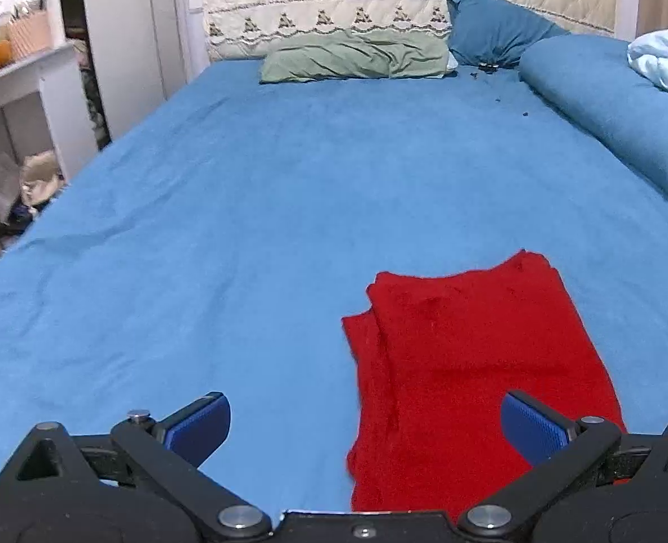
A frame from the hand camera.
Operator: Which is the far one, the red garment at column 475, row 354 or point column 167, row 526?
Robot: the red garment at column 475, row 354
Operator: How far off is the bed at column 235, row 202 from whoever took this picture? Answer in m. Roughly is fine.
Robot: 0.62 meters
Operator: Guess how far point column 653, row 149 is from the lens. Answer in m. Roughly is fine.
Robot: 0.58 meters
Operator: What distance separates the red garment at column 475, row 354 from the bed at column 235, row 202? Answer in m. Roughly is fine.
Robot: 0.42 meters
